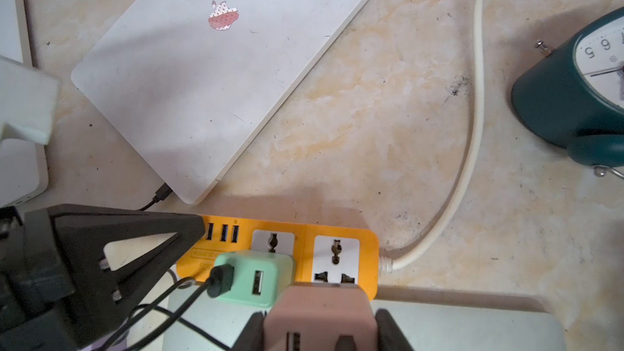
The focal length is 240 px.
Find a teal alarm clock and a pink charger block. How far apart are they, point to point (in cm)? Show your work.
Teal alarm clock: at (586, 94), depth ≈ 15.5 cm
Pink charger block: at (319, 341), depth ≈ 8.2 cm
Offset in the image plane ≈ 20.3 cm
Depth offset = 15.5 − 8.2 = 7.3 cm
Total distance = √(offset in the image plane² + depth offset²) = √(20.3² + 7.3²) = 21.6 cm
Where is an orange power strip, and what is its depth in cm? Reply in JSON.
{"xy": [298, 231], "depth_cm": 18.7}
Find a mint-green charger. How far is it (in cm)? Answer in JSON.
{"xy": [250, 279], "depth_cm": 13.9}
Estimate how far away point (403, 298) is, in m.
0.197
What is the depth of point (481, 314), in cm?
17.7
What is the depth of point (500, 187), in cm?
20.2
